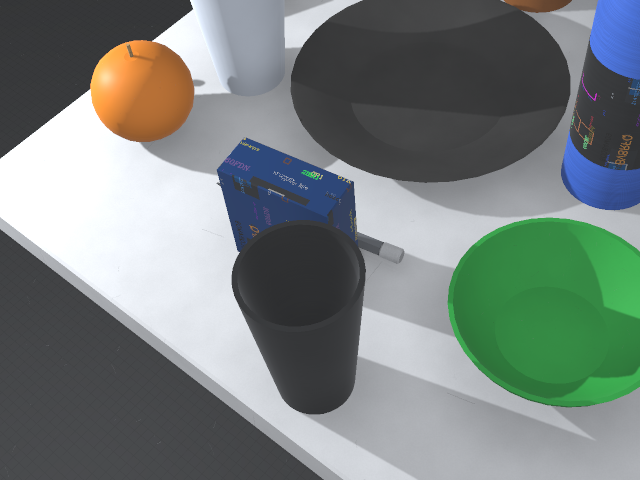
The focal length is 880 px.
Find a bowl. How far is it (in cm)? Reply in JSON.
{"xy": [551, 311], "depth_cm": 53.1}
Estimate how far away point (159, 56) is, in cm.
60.5
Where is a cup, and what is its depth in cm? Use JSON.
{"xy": [304, 293], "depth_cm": 49.2}
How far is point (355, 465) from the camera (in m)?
0.488
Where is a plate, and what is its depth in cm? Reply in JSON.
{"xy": [430, 87], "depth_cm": 65.0}
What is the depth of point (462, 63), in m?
0.663
